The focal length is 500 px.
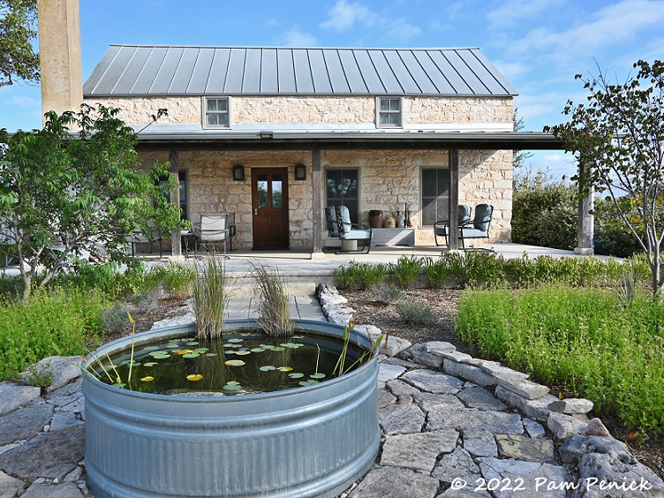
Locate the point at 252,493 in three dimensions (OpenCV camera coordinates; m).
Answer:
(-0.28, 0.85, 1.73)

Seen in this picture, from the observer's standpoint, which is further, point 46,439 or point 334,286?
point 334,286

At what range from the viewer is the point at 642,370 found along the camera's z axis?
7.95ft

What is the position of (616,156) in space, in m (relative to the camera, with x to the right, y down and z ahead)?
(2.70, -0.88, 4.69)

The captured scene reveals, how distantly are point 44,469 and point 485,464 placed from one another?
185 centimetres

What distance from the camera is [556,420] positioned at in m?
2.31

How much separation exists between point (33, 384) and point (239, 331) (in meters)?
1.22

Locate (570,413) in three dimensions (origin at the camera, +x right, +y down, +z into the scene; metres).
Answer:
(1.17, 0.80, 2.42)

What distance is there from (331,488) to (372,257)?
6.64 metres

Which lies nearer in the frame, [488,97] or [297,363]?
[297,363]

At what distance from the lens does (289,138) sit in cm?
820

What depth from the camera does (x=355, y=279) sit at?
6056 mm

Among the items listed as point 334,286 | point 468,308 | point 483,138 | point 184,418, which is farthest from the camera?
point 483,138

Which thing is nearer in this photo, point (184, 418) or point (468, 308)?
point (184, 418)

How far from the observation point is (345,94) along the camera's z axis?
1124 centimetres

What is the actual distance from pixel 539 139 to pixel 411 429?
7.30 m

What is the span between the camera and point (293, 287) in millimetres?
6107

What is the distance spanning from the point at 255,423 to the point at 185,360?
1.16 meters

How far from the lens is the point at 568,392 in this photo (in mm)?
2738

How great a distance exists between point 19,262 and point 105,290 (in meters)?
0.84

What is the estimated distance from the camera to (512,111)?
11463 millimetres

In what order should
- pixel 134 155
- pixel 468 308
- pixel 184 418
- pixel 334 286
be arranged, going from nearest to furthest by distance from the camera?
pixel 184 418, pixel 468 308, pixel 134 155, pixel 334 286

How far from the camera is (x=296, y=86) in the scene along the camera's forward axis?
37.5 ft
